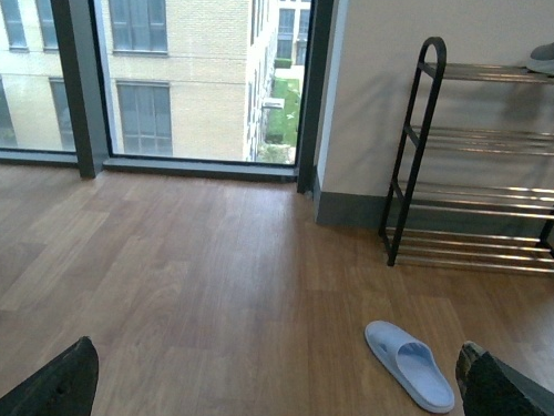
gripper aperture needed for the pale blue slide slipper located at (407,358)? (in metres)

0.083

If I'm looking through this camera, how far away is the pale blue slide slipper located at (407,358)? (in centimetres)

78.9

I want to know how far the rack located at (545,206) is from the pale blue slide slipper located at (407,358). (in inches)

25.2

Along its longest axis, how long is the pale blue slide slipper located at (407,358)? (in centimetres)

21.1

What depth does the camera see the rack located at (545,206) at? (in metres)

1.094

